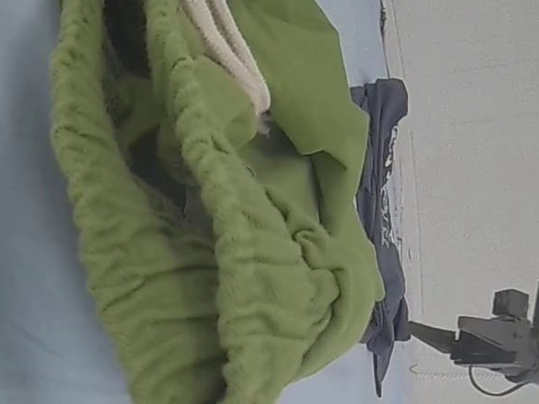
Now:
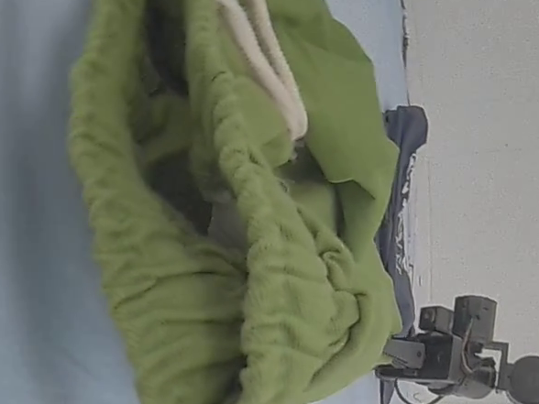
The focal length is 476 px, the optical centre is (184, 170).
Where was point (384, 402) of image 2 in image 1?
[379, 374]
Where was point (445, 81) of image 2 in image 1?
[423, 52]
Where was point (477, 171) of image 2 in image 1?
[460, 142]
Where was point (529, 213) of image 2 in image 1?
[514, 182]
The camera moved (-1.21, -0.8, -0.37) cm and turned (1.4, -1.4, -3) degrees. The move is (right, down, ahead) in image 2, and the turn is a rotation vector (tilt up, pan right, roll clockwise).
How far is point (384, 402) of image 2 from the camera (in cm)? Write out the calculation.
In image 1: (379, 374)
Lens distortion: too large to triangulate
Estimated depth: about 63.9 cm
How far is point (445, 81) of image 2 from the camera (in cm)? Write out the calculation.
In image 1: (423, 52)
Lens distortion: too large to triangulate
Estimated depth: about 106.4 cm
